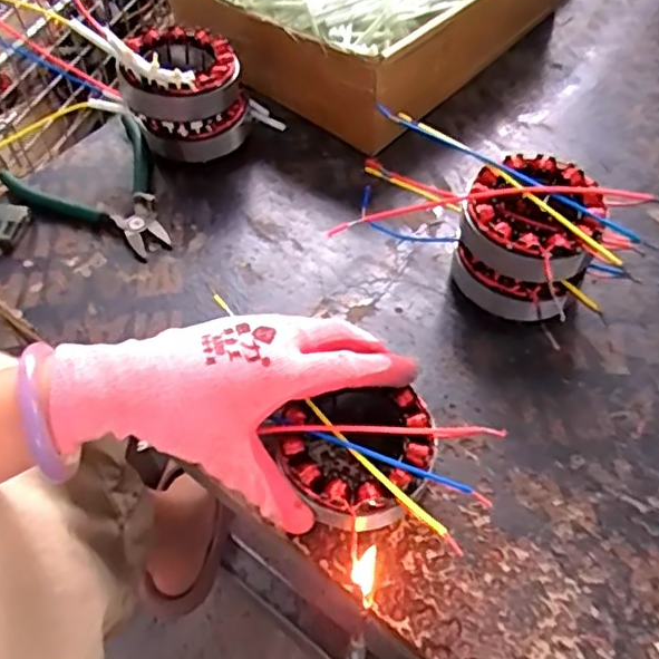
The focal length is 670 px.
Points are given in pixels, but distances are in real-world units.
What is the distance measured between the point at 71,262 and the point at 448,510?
0.310m

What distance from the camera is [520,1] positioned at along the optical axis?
55.6 cm

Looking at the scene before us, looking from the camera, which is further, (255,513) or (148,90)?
(148,90)

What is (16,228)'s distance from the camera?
49.2 cm

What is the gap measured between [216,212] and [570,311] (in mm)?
268

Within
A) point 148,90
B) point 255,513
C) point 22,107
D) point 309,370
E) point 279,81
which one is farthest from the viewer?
point 22,107

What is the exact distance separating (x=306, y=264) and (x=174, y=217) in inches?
4.48

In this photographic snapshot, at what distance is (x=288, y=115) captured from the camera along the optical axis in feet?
1.861

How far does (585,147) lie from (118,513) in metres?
0.480

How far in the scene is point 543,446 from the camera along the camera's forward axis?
0.398 m

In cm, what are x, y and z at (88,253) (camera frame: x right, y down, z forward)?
(-17.4, -5.5, 48.4)

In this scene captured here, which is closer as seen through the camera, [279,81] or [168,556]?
[279,81]

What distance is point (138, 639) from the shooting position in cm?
85.3

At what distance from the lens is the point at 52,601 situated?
0.407 m

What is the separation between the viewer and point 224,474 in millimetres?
341

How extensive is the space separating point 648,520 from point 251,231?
31.9cm

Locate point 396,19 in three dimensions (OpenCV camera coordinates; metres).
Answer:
(0.052, -0.239, 0.504)

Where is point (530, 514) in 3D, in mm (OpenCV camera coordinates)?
(112, 102, 375)

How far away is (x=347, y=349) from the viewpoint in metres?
0.363

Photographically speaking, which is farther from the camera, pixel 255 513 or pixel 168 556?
pixel 168 556

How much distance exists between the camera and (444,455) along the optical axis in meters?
0.397

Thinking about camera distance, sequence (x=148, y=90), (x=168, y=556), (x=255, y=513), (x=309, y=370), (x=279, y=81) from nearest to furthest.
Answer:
(x=309, y=370), (x=255, y=513), (x=148, y=90), (x=279, y=81), (x=168, y=556)

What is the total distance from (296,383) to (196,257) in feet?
0.606
